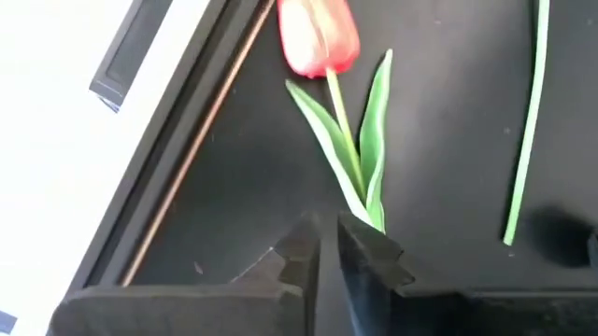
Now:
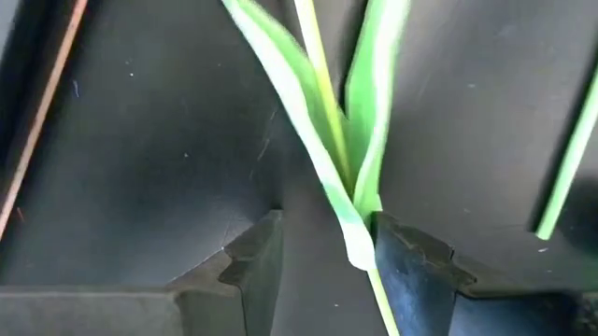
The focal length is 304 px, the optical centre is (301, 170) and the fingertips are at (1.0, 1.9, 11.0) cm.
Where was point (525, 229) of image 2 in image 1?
[496, 236]
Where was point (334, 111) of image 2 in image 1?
[353, 152]
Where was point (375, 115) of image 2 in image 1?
[377, 153]
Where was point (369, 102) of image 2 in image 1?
[373, 145]
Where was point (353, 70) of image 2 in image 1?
[362, 128]
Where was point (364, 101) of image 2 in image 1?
[370, 145]
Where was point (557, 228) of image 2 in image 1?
[519, 237]
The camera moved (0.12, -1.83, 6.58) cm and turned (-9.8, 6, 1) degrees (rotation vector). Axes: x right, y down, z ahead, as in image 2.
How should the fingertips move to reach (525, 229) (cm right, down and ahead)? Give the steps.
Match in image 1: (496, 236)
Lens distortion: small
Corrected for the turn = (496, 236) rotated by (9.8, -6, -1) degrees = (451, 178)
Parallax in x = 451 − 525 = -74 px
Pixels from centre = 451 − 301 = 150 px
Depth = (focal length × move right − pixels from centre × move ahead) ÷ parallax = (304 × 0.12 − 150 × 6.58) ÷ (-74) = (36.48 − 987) ÷ (-74) = -950.52 ÷ (-74) = 12.8 cm
Right of the camera ≈ 9.6 cm
Down from the camera ≈ 2.5 cm
From the fingertips = (right, down, depth) − fingertips = (9.6, 2.5, 12.8) − (1.0, 1.9, 11.0) = (8.6, 0.6, 1.8) cm
Between the fingers? no
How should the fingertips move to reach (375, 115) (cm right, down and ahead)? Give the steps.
Match in image 1: (377, 153)
Lens distortion: small
Corrected for the turn = (377, 153) rotated by (9.8, -6, -1) degrees = (345, 100)
Parallax in x = 345 − 375 = -30 px
Pixels from centre = 345 − 301 = 44 px
Depth = (focal length × move right − pixels from centre × move ahead) ÷ parallax = (304 × 0.12 − 44 × 6.58) ÷ (-30) = (36.48 − 289.52) ÷ (-30) = -253.04 ÷ (-30) = 8.4 cm
Right of the camera = (x − centre x) × depth ÷ focal length = (375 − 301) × 8.4 ÷ 304 = 2.0 cm
Down from the camera = (y − centre y) × depth ÷ focal length = (115 − 170) × 8.4 ÷ 304 = -1.5 cm
From the fingertips = (right, down, depth) − fingertips = (2.0, -1.5, 8.4) − (1.0, 1.9, 11.0) = (1.0, -3.4, -2.6) cm
Between the fingers? no
